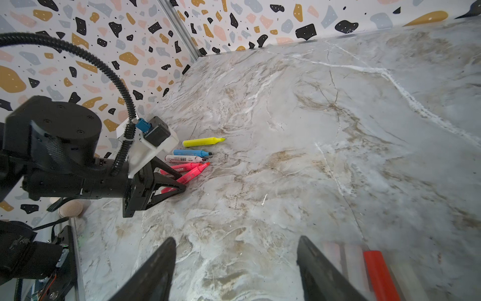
Question: From the wrist camera, does the red-orange pen cap located at (201, 168) show up left or right of the gripper?
1) right
2) left
Answer: 2)

Question: Right or left: which way to slide the gripper toward the pens located at (202, 142)?
1) left
2) right
Answer: 1)

Question: With 16 centimetres more along my pointing direction, would I still be short of the pens located at (202, 142)?
1) No
2) Yes
Answer: 2)

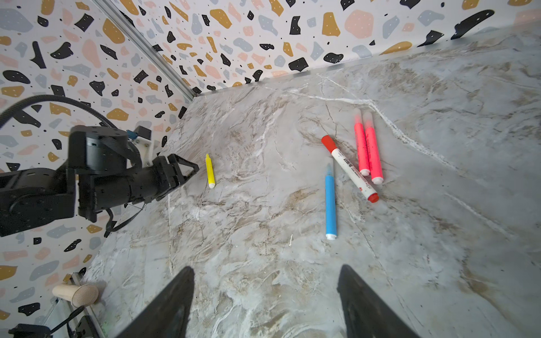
Question: From the wrist camera, does the blue pen located at (330, 204) show up left or right of the gripper?
1) right
2) left
Answer: 1)

Question: With 13 centimetres more along my pointing direction, would I still be short of the blue pen located at (330, 204)?
1) Yes
2) No
Answer: 1)

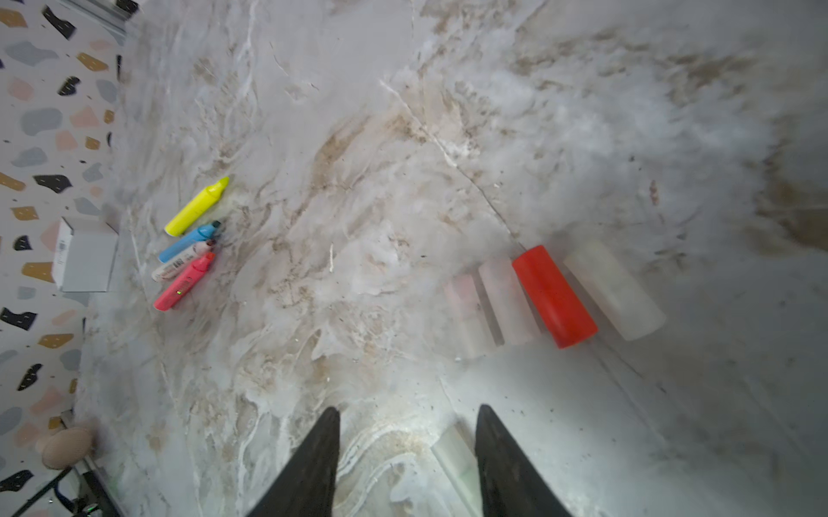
Question: From the wrist camera, does the yellow pen show up left or right of the gripper?
1) left
2) right
Answer: 1)

Question: With 2 centimetres more along my pointing direction, would I still be short of the red cap?
1) No
2) Yes
Answer: 2)

